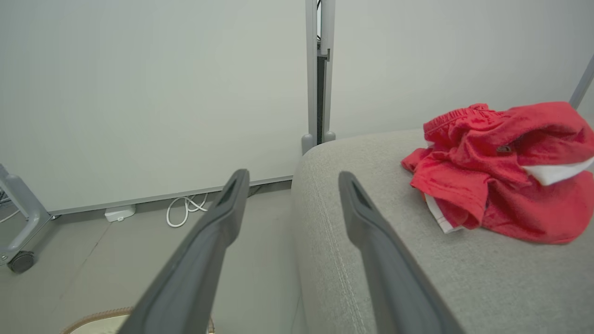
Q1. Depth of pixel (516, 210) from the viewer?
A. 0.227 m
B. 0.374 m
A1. A

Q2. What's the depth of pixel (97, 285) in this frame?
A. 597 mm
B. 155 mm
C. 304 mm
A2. A

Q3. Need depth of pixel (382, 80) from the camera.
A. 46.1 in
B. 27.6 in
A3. B

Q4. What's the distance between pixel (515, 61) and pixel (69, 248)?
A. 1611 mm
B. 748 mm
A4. A

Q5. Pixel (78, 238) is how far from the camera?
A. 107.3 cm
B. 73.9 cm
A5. B

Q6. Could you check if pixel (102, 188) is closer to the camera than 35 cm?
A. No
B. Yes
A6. A

